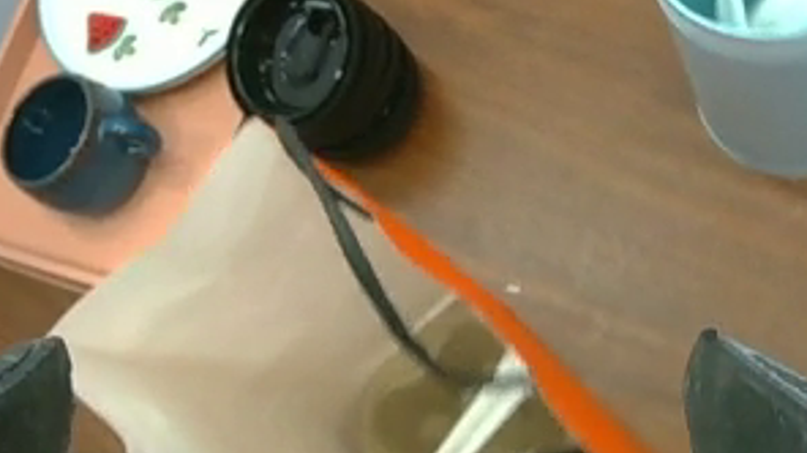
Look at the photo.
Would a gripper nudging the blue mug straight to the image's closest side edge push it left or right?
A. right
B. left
B

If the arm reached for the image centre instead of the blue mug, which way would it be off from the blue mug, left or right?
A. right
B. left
A

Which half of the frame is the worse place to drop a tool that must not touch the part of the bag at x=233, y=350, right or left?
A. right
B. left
B

